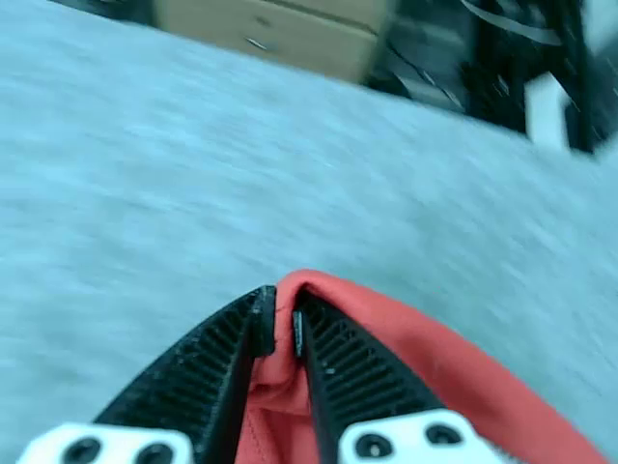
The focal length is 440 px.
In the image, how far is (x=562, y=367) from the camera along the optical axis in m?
0.190

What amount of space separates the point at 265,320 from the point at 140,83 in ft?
0.539

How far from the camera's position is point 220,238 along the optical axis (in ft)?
0.665

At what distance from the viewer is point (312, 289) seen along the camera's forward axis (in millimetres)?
138

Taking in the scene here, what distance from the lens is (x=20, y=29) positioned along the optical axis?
238 millimetres

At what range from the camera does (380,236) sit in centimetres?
21.0

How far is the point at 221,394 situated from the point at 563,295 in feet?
0.572

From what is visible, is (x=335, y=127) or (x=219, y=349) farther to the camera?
(x=335, y=127)

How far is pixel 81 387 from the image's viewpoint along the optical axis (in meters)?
0.173

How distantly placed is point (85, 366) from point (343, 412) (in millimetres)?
133

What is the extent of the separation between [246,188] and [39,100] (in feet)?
0.377

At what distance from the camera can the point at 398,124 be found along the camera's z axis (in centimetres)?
23.2

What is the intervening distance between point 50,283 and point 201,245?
65 mm

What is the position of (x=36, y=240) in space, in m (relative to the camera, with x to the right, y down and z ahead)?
(-0.115, 0.006, 0.195)

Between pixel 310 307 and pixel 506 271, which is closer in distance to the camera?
pixel 310 307

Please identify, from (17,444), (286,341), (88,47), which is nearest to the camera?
(286,341)

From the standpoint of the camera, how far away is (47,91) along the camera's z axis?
224mm

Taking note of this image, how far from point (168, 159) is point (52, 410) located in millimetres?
117

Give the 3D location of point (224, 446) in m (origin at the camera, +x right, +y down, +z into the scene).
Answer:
(-0.014, 0.043, 0.086)

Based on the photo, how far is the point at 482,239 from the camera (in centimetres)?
20.7

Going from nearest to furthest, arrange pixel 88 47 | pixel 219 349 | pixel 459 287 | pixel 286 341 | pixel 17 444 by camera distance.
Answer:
pixel 219 349, pixel 286 341, pixel 17 444, pixel 459 287, pixel 88 47

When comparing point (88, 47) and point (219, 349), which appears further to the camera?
point (88, 47)

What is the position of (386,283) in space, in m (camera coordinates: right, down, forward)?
(0.041, 0.027, 0.203)
